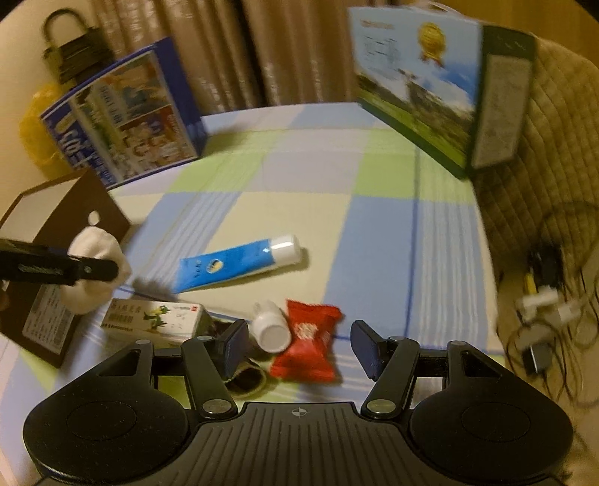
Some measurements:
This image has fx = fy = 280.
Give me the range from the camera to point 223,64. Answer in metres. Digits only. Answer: 1.227
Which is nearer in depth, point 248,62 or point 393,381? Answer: point 393,381
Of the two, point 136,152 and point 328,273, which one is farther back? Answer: point 136,152
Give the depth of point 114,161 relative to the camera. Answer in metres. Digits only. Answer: 0.422
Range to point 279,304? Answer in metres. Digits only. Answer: 0.253
